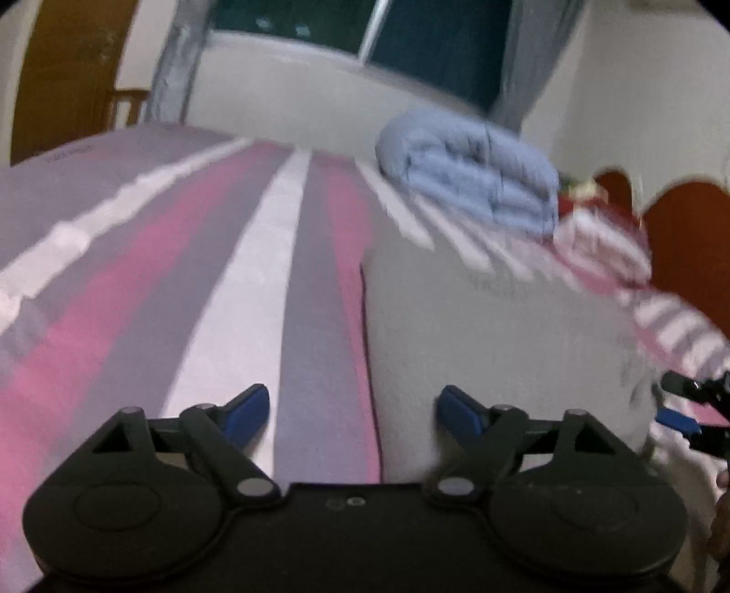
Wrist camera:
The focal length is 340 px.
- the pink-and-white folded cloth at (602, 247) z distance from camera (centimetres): 88.4
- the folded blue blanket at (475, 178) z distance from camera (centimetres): 82.2
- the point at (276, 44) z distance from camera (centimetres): 123.2
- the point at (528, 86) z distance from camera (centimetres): 138.0
